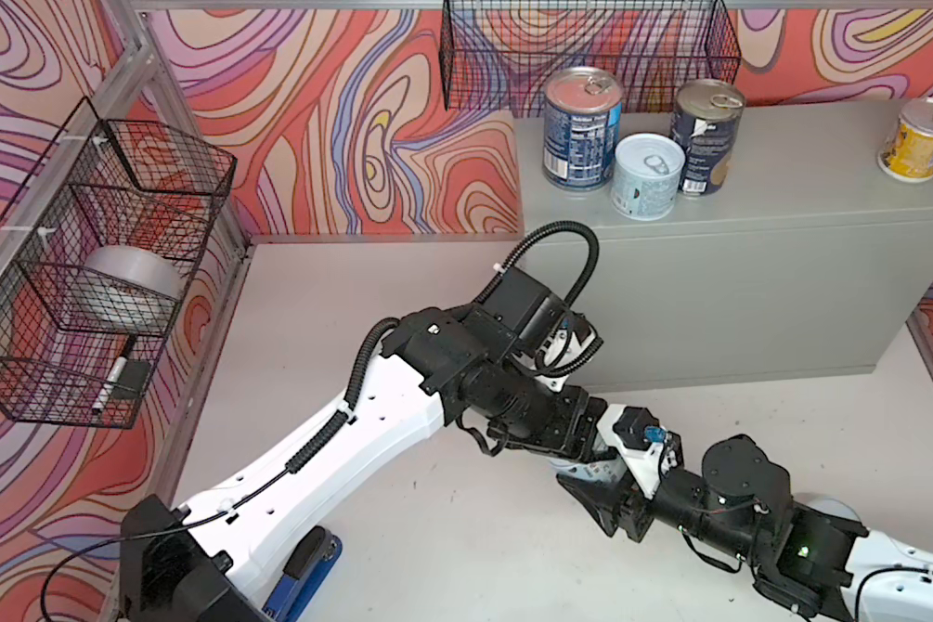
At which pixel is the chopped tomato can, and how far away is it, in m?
(707, 112), 0.731 m
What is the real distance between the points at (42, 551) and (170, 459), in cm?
23.6
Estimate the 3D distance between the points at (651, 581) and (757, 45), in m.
0.774
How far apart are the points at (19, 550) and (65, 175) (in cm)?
41.3
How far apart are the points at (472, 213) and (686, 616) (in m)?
0.749
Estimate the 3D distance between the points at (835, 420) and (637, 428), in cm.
53.0
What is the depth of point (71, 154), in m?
0.789
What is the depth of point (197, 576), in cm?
40.2
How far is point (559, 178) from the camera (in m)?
0.787
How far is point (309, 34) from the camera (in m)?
0.990
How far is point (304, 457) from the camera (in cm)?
45.4
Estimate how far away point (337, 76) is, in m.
1.046
